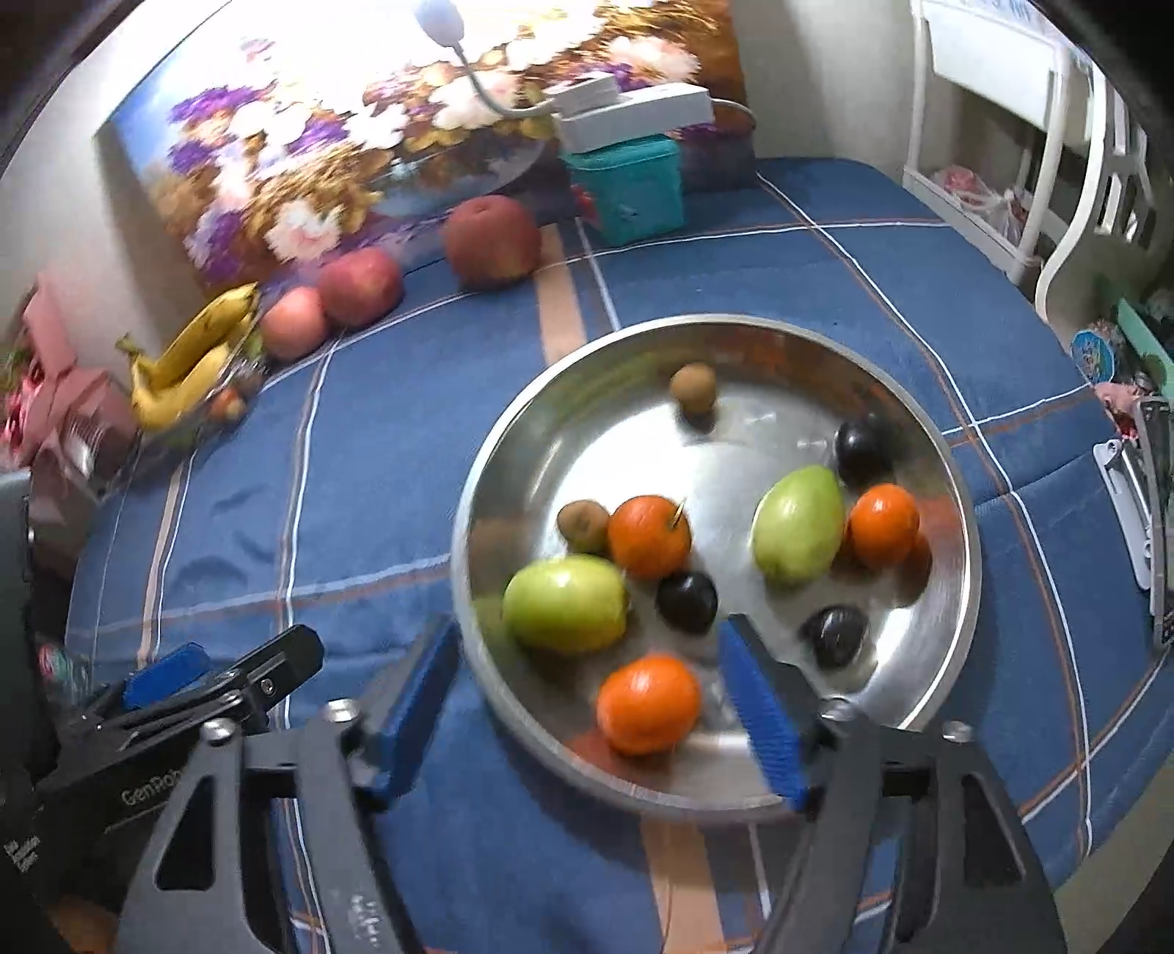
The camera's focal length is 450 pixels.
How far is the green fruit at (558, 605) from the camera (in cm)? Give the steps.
Real span ~ 5.0 cm
Edges: (502, 605), (627, 605)
Apparent span = 627 - 502 = 125 px
Depth = focal length * real span / apparent span = 450 * 5.0 / 125 = 18.0 cm
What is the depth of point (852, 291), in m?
0.25
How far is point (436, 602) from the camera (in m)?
0.21
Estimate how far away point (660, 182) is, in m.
0.27
